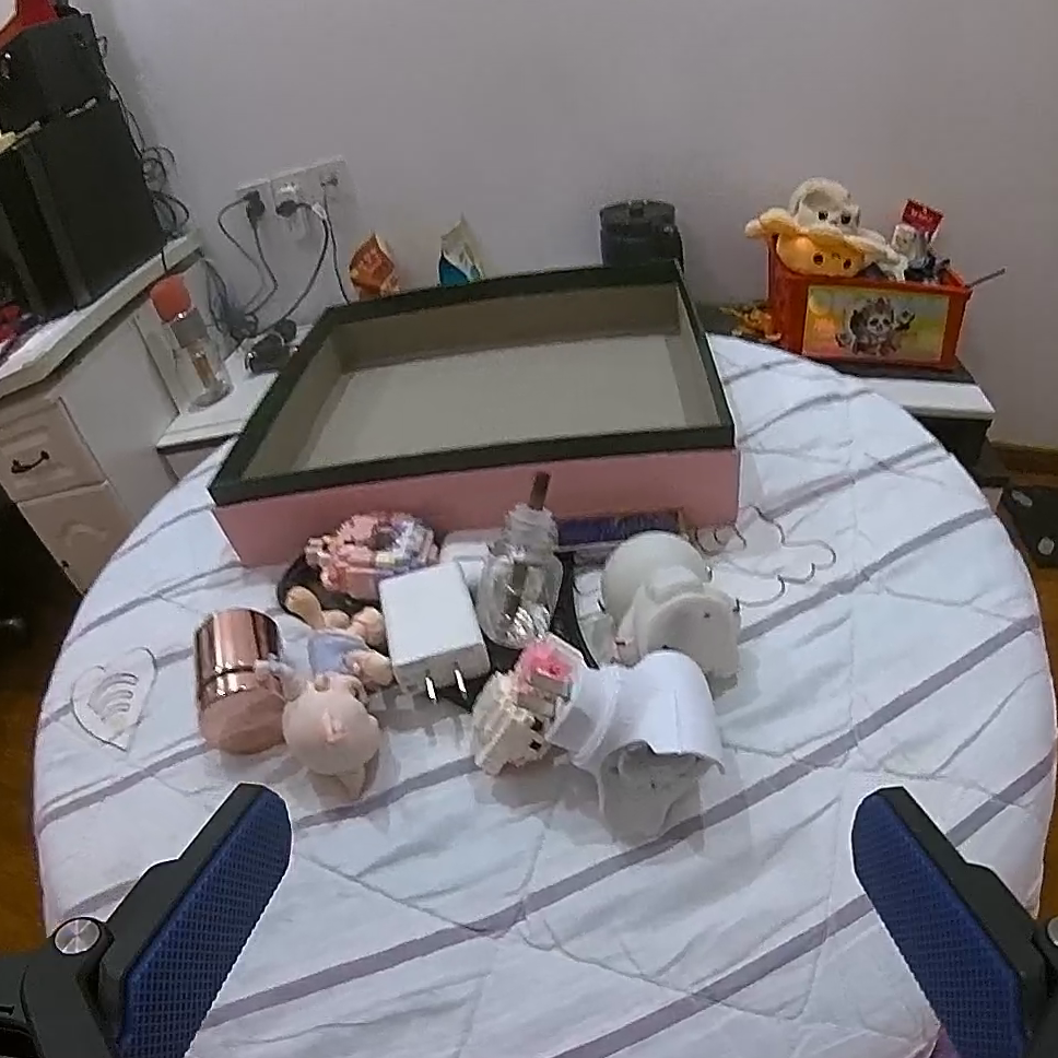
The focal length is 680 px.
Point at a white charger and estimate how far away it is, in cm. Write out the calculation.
Pixel: (431, 625)
Endpoints: (387, 643), (477, 622)
Apparent size = √((477 − 387)² + (643 − 622)²) = 92 px
True size ≈ 4.0 cm
Distance from the camera = focal length × true size / apparent size = 680 × 4.0 / 92 = 29.6 cm
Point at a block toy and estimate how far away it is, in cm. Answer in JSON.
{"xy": [524, 707], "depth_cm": 24.1}
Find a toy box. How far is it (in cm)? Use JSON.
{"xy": [876, 314], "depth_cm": 94.5}
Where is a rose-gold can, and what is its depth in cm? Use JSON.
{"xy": [234, 674], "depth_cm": 26.5}
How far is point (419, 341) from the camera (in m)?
0.50
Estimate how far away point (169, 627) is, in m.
0.34
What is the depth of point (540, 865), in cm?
23.4
